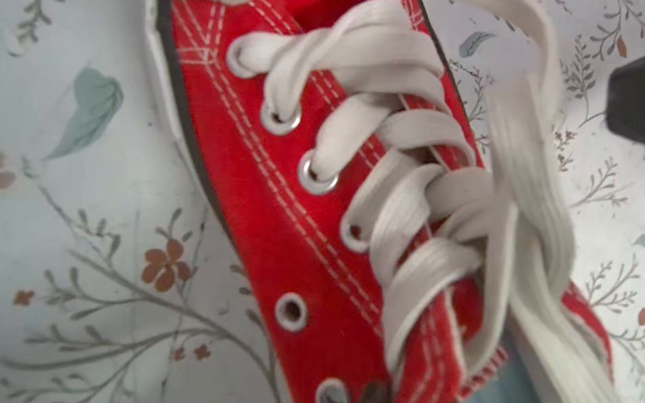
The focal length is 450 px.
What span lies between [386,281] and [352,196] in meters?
0.021

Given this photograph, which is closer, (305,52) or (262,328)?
(305,52)

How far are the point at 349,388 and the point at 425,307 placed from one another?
0.032m

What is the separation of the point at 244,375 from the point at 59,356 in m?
0.043

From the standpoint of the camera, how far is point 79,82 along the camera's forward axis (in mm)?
141

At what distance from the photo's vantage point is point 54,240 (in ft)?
0.437

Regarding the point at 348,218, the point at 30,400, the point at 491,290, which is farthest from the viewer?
the point at 30,400

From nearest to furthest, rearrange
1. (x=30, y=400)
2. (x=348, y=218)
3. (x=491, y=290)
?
(x=491, y=290) < (x=348, y=218) < (x=30, y=400)

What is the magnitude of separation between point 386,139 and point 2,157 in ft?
0.321

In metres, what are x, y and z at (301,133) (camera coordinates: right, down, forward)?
(-0.004, -0.016, 0.113)

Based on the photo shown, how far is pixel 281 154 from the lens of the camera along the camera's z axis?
114 mm

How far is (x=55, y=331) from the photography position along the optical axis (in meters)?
0.130

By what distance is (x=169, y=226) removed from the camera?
139mm

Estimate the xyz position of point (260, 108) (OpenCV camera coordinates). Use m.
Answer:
(-0.014, -0.022, 0.116)

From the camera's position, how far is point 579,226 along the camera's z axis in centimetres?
17.5

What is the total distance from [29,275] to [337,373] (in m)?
0.080

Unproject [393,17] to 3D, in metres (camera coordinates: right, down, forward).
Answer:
(0.019, -0.047, 0.118)

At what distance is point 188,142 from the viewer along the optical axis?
125mm

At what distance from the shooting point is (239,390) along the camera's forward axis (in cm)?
13.6

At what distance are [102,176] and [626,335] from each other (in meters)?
0.194

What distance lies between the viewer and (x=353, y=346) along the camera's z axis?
10.6 cm

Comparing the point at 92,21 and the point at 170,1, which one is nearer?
the point at 170,1
